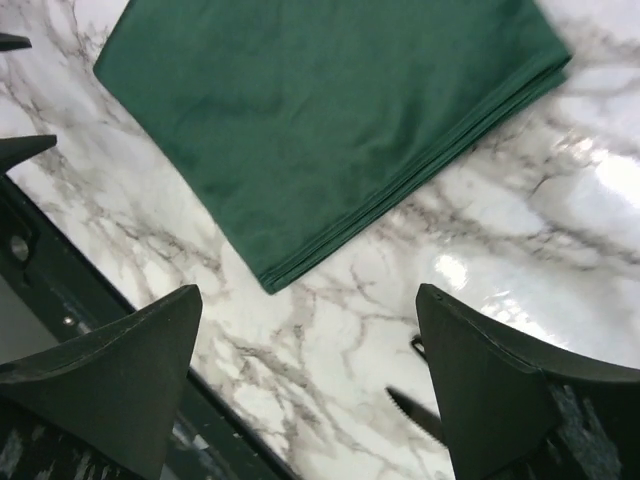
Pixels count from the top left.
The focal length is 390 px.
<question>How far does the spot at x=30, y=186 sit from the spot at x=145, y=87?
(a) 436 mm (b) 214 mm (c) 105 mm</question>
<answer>b</answer>
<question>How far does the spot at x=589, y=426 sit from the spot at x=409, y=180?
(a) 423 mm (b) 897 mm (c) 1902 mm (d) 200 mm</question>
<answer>d</answer>
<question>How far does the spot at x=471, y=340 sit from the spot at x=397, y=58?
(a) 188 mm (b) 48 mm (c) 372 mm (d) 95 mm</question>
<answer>a</answer>
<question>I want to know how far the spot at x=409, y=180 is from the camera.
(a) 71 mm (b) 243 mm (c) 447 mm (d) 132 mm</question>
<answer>b</answer>
